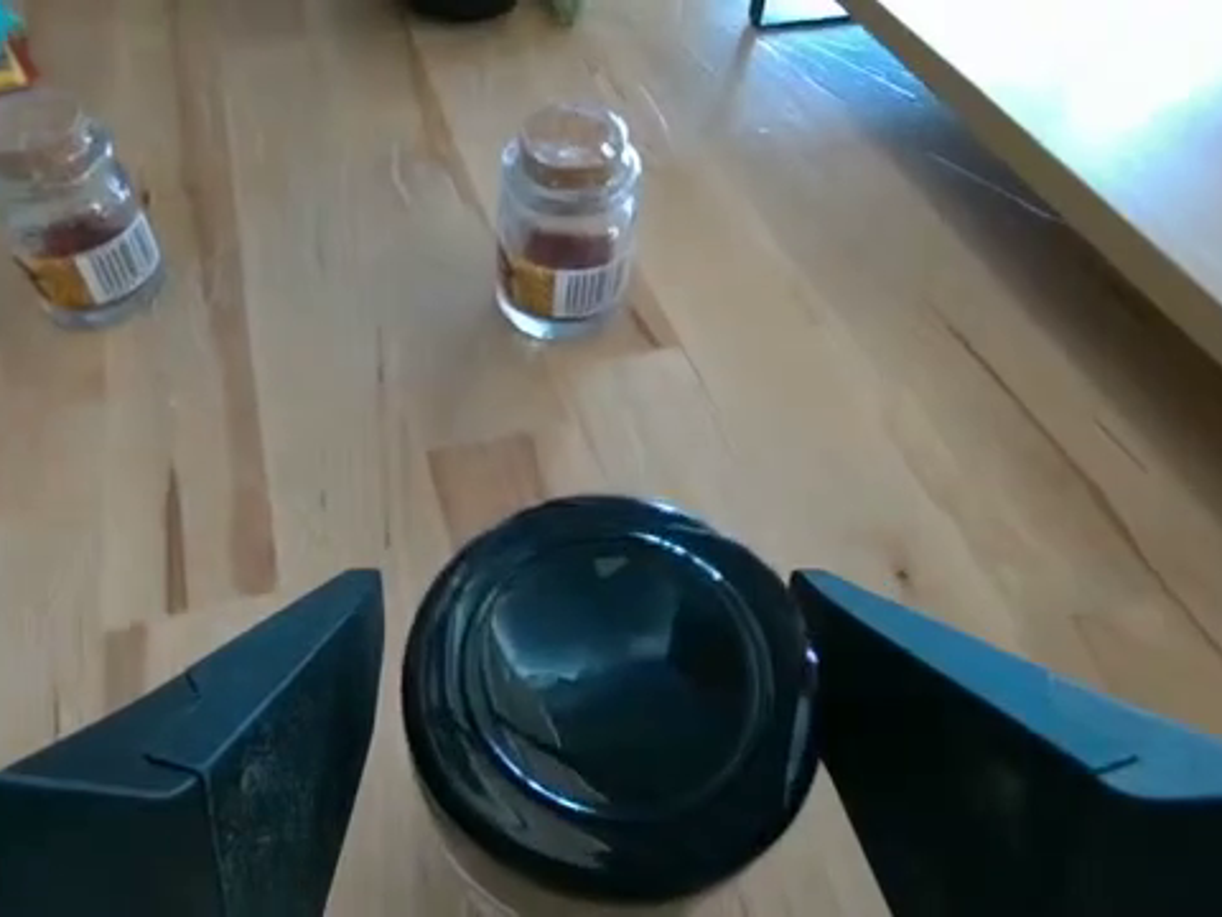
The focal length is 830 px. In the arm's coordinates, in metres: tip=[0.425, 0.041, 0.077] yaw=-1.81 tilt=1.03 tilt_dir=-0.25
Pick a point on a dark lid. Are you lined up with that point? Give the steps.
Dark lid: pixel (607, 686)
Going straight down, the gripper lands at: (595, 601)
Gap right in the image ≈ -0.002 m
Gap up in the image ≈ -0.019 m
Image right, in the arm's axes = (cos(yaw), sin(yaw)) = (cos(-1.81), sin(-1.81)) = (-0.237, -0.972)
Image up, in the arm's axes = (-sin(yaw), cos(yaw)) = (0.972, -0.237)
Move = gap right × image right + gap up × image up = -0.002 × (-0.237, -0.972) + (-0.019) × (0.972, -0.237) = (-0.018, 0.006) m
Goal = tip + move = (0.425, 0.041) + (-0.018, 0.006) = (0.407, 0.047) m
Length of the move = √((-0.018)² + 0.006²) = 0.019 m
Lined up (within 0.02 m)? 0.019 < 0.02, so yes
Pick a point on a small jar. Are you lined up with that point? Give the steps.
Small jar: pixel (574, 166)
Going straight down, the gripper lands at: (595, 601)
Gap right in the image ≈ 0.005 m (measured parallel to the ground, though from here the point appears left of the landing spot)
Gap up in the image ≈ 0.145 m
Image right, in the arm's axes = (cos(yaw), sin(yaw)) = (cos(-1.81), sin(-1.81)) = (-0.237, -0.972)
Image up, in the arm's axes = (-sin(yaw), cos(yaw)) = (0.972, -0.237)
Move = gap right × image right + gap up × image up = 0.005 × (-0.237, -0.972) + 0.145 × (0.972, -0.237) = (0.140, -0.039) m
Goal = tip + move = (0.425, 0.041) + (0.140, -0.039) = (0.565, 0.002) m
Length of the move = √(0.140² + (-0.039)²) = 0.145 m
Lined up (within 0.02 m)? 0.145 ≥ 0.02, so no
